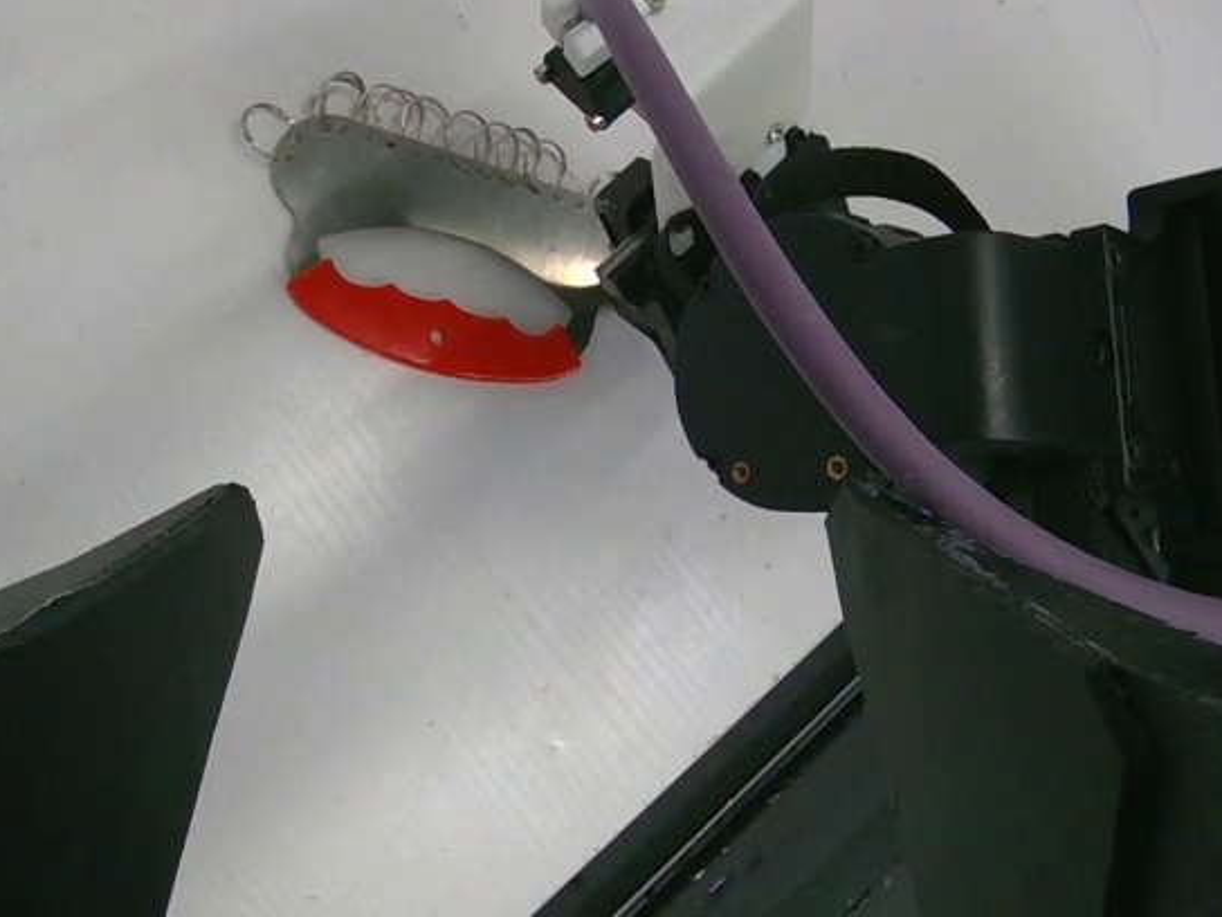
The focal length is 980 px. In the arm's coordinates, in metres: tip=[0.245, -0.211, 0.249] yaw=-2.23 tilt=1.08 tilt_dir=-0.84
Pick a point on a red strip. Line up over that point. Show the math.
Red strip: pixel (436, 338)
Spot straight below the gripper: (353, 538)
Gap right in the image ≈ 0.028 m
Gap up in the image ≈ 0.078 m
Image right, in the arm's axes = (cos(yaw), sin(yaw)) = (cos(-2.23), sin(-2.23)) = (-0.612, -0.790)
Image up, in the arm's axes = (-sin(yaw), cos(yaw)) = (0.790, -0.612)
Move = gap right × image right + gap up × image up = 0.028 × (-0.612, -0.790) + 0.078 × (0.790, -0.612) = (0.044, -0.070) m
Goal = tip + move = (0.245, -0.211) + (0.044, -0.070) = (0.289, -0.281) m
Distance to move = √(0.044² + (-0.070)²) = 0.083 m
Lined up before the move (within 0.02 m)? 0.083 ≥ 0.02, so no
